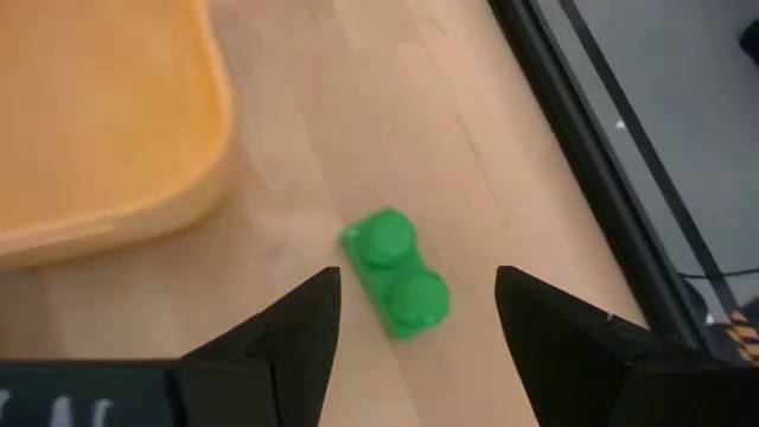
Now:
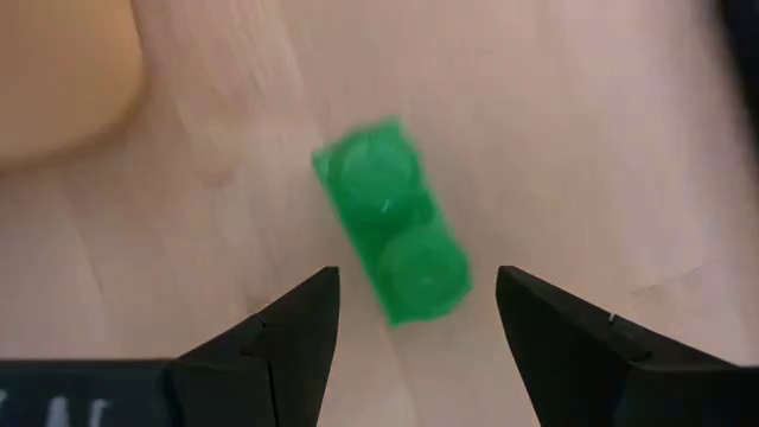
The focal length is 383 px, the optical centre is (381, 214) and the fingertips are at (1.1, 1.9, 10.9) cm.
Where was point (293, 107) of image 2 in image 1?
[321, 203]
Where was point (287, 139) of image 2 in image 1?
[317, 224]
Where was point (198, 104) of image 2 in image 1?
[257, 202]
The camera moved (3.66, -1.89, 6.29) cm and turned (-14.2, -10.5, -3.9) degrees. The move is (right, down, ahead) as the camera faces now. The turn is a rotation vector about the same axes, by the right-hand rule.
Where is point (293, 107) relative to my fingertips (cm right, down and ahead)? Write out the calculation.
Same point in image 1: (321, 203)
Lens distortion: small
Corrected for the turn = (321, 203) rotated by (14.2, 10.5, 3.9) degrees = (395, 104)
Disparity in x = 395 - 293 = 102 px
Pixels from centre = 395 - 381 = 14 px
Depth = (focal length · move right - pixels from centre · move ahead) / disparity = (383 · 3.66 - 14 · 6.29) / 102 = (1401.78 - 88.06) / 102 = 1313.72 / 102 = 12.9 cm
Right of the camera = (x - centre x) · depth / focal length = (293 - 381) · 12.9 / 383 = -3.0 cm
Down from the camera = (y - centre y) · depth / focal length = (107 - 214) · 12.9 / 383 = -3.6 cm
From the fingertips = (right, down, depth) - fingertips = (-3.0, -3.6, 12.9) - (1.1, 1.9, 10.9) = (-4.1, -5.5, 2.0) cm
Is that point where the fingertips would close? no
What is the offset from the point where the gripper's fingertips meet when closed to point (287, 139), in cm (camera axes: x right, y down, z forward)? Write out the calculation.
Same point in image 1: (317, 224)
Lens distortion: small
Corrected for the turn = (317, 224) rotated by (14.2, 10.5, 3.9) degrees = (390, 126)
Disparity in x = 390 - 287 = 103 px
Pixels from centre = 390 - 381 = 9 px
Depth = (focal length · move right - pixels from centre · move ahead) / disparity = (383 · 3.66 - 9 · 6.29) / 103 = (1401.78 - 56.61) / 103 = 1345.17 / 103 = 13.1 cm
Right of the camera = (x - centre x) · depth / focal length = (287 - 381) · 13.1 / 383 = -3.2 cm
Down from the camera = (y - centre y) · depth / focal length = (139 - 214) · 13.1 / 383 = -2.6 cm
From the fingertips = (right, down, depth) - fingertips = (-3.2, -2.6, 13.1) - (1.1, 1.9, 10.9) = (-4.3, -4.5, 2.2) cm
Is that point where the fingertips would close? no
